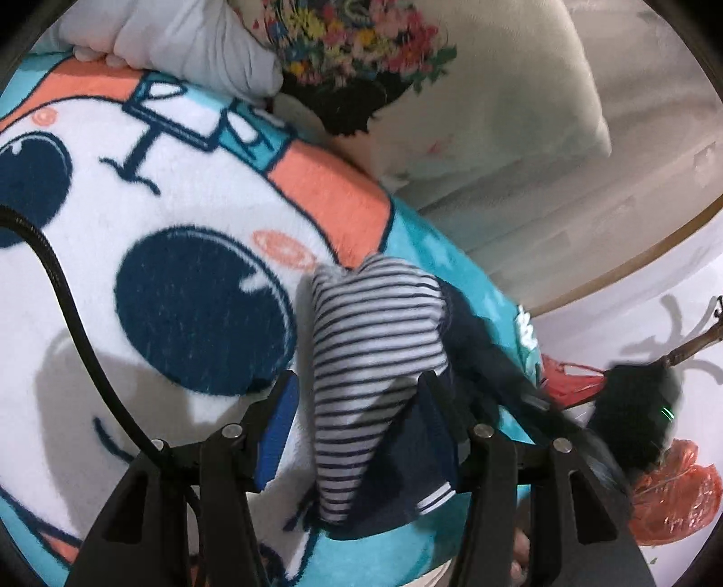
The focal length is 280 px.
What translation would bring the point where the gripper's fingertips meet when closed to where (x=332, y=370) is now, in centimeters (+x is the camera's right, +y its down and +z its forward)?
(-1.3, -0.3, 0.1)

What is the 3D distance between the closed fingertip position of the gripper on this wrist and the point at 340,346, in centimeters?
1.7

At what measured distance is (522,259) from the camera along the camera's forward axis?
440 mm

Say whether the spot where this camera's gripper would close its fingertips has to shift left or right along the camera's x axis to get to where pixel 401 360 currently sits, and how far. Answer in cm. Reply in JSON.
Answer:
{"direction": "right", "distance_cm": 2.0}

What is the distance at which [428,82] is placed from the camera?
0.496 feet

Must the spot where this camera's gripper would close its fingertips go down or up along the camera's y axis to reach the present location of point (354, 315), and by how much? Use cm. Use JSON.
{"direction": "up", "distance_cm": 2.9}

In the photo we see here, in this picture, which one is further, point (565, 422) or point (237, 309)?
point (237, 309)

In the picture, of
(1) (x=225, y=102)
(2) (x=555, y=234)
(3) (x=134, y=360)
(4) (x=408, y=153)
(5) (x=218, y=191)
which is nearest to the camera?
(3) (x=134, y=360)

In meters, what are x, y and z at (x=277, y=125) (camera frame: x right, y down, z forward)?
(-0.076, -0.166, 0.212)

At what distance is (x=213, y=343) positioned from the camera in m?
0.12

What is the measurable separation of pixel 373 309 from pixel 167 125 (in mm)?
199

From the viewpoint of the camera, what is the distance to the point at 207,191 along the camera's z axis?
0.15 meters

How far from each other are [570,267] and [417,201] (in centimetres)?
36.4

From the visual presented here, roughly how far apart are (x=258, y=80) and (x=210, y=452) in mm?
263

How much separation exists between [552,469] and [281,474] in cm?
11.8

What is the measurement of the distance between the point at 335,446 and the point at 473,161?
0.28m

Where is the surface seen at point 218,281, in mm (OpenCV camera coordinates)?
(-76, -12, 135)

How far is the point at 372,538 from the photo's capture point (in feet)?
0.42

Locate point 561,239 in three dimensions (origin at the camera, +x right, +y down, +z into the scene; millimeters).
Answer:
(347, -109, 377)

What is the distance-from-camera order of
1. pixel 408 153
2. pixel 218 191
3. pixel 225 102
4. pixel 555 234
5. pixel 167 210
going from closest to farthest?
1. pixel 167 210
2. pixel 218 191
3. pixel 225 102
4. pixel 408 153
5. pixel 555 234

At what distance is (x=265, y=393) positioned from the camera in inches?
5.10

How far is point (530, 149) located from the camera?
200 millimetres

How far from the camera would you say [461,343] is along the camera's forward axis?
159 mm

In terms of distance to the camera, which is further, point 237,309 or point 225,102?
point 225,102

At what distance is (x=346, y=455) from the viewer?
0.12m

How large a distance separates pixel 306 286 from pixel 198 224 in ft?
0.26

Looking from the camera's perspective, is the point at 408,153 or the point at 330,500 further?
the point at 408,153
